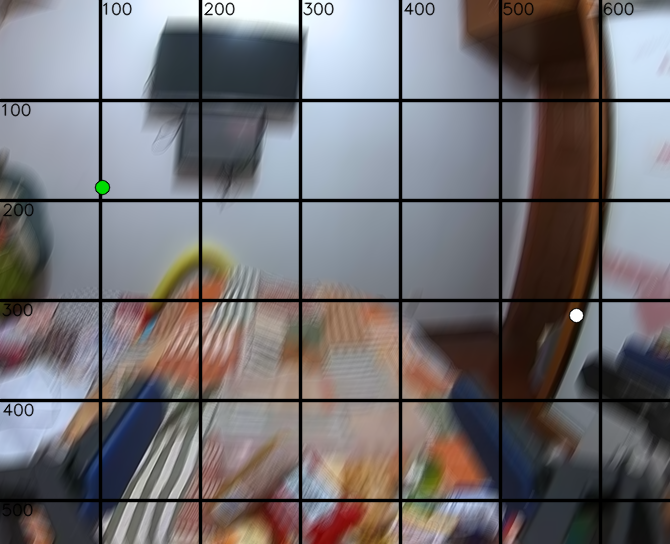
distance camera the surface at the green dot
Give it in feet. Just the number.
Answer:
4.5
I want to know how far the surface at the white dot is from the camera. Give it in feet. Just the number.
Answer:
3.9
